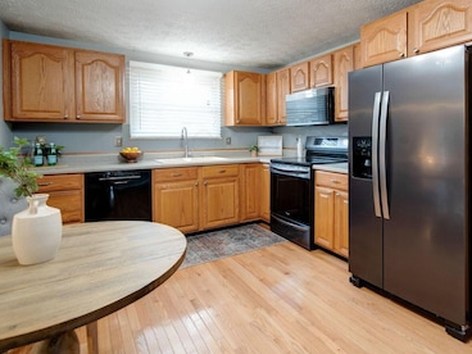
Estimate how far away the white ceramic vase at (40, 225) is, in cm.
104.4
